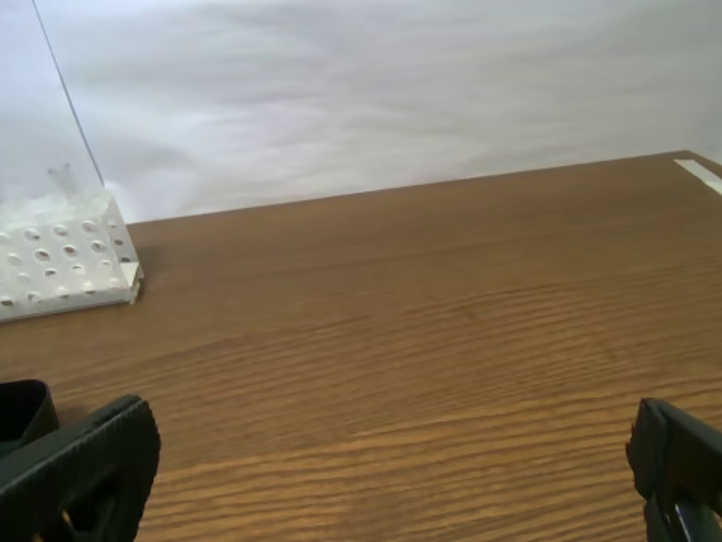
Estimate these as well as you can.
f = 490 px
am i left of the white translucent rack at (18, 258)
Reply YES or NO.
NO
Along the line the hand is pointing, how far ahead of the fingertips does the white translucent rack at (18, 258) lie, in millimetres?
261 millimetres along the approach axis.
